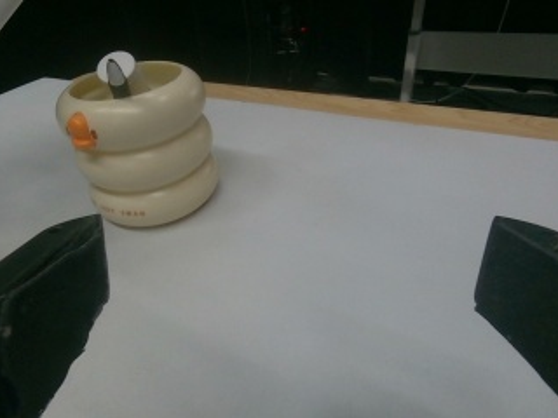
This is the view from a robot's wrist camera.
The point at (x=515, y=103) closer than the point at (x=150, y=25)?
No
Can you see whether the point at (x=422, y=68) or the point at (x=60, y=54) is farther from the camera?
point at (x=422, y=68)
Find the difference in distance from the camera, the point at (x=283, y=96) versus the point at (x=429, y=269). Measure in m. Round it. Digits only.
0.3
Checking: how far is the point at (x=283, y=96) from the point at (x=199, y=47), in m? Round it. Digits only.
1.2
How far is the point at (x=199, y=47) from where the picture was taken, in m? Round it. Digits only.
1.6
